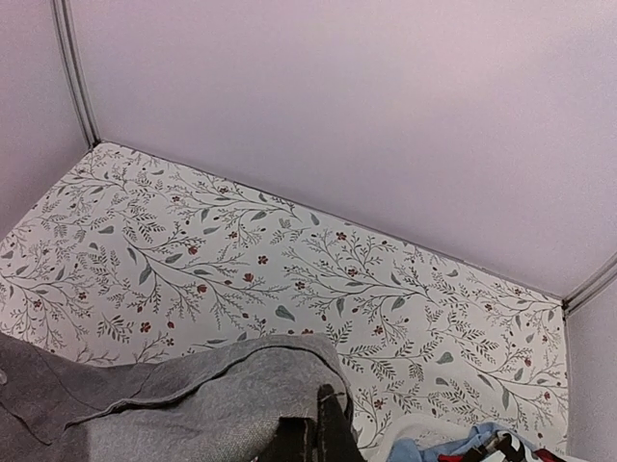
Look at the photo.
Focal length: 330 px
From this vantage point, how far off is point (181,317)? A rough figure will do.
Approx. 439 millimetres.
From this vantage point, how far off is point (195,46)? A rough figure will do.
Approx. 452 millimetres.
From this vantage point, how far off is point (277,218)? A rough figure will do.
Approx. 584 millimetres.
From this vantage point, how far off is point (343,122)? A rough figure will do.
Approx. 477 millimetres.
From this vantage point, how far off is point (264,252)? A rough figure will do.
Approx. 533 millimetres.
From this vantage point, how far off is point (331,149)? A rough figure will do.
Approx. 519 millimetres.
